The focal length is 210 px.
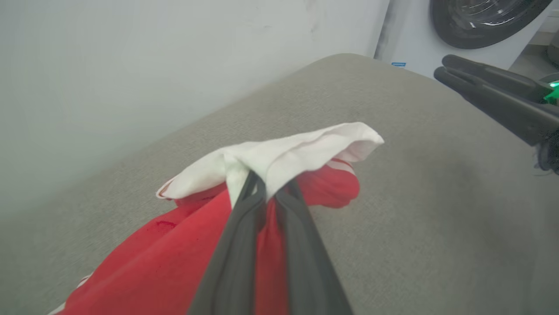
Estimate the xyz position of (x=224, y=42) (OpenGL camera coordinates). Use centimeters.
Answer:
(-12.6, 25.1, -49.6)

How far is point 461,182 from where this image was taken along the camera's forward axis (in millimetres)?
286

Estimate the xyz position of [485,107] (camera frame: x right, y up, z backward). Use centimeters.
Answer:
(19.8, 4.1, -19.6)

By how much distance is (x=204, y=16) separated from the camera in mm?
440

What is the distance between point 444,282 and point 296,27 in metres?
0.633

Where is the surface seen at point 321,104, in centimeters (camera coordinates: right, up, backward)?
(8.1, 8.7, -40.7)

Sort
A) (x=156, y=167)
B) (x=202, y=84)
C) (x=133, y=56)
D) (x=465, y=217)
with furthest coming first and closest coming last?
1. (x=202, y=84)
2. (x=133, y=56)
3. (x=156, y=167)
4. (x=465, y=217)

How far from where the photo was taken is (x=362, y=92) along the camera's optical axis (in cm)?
43.3

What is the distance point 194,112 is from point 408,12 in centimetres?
88.3

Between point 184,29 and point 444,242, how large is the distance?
0.551 meters

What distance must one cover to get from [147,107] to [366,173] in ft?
1.505

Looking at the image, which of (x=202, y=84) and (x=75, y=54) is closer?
(x=75, y=54)

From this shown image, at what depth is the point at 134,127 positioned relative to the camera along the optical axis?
0.468 metres

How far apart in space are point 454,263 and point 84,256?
40.1cm

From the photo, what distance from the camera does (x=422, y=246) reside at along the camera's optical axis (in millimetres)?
229

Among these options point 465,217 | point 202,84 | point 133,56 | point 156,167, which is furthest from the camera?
point 202,84

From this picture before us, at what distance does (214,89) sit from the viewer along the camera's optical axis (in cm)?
54.4

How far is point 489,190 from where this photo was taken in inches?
10.95

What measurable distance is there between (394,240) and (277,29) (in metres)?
0.553

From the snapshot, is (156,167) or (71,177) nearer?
(156,167)

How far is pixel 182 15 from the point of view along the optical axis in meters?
0.413

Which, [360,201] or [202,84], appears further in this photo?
[202,84]

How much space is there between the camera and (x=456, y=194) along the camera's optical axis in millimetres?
273
